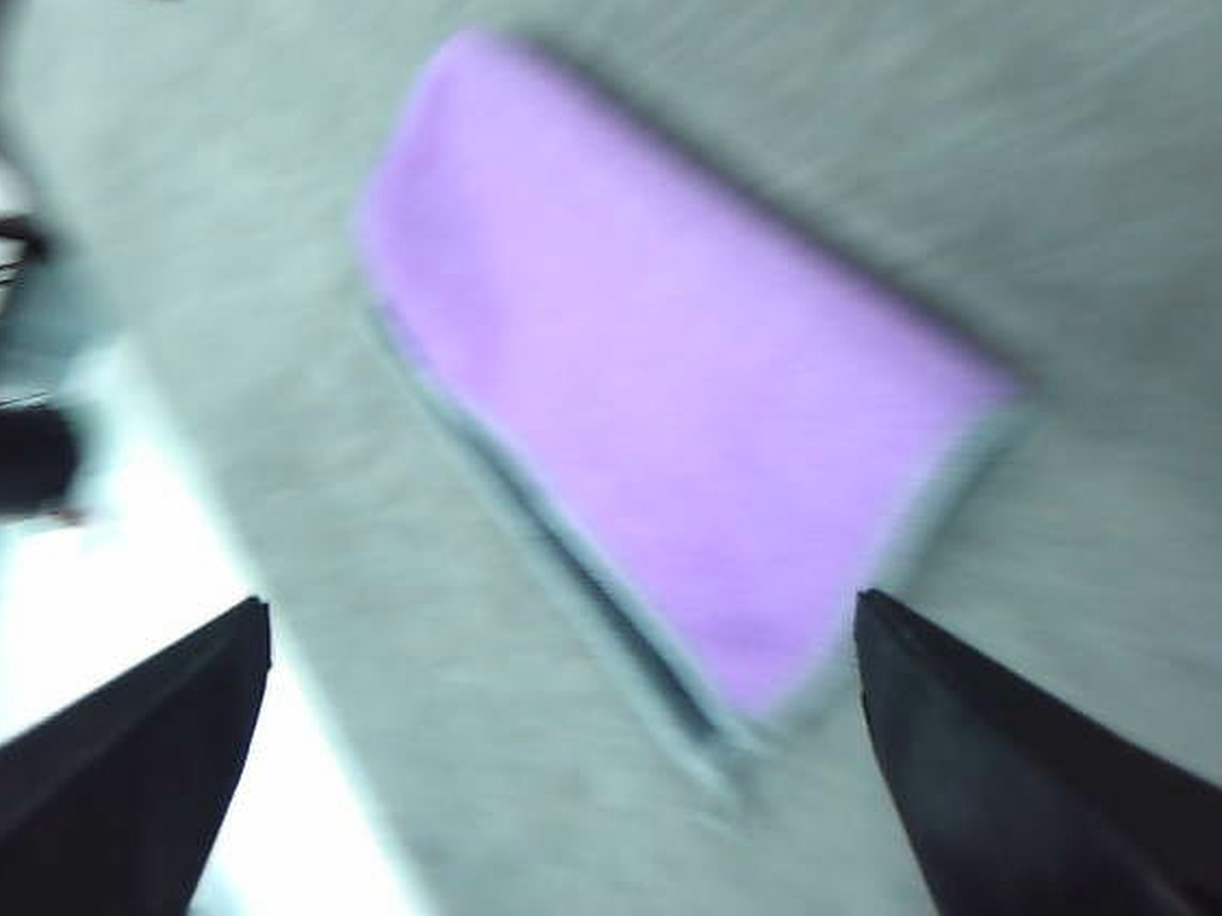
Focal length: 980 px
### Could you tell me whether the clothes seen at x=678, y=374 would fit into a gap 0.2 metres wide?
yes

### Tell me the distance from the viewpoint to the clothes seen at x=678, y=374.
The depth of the clothes seen at x=678, y=374 is 0.275 metres.

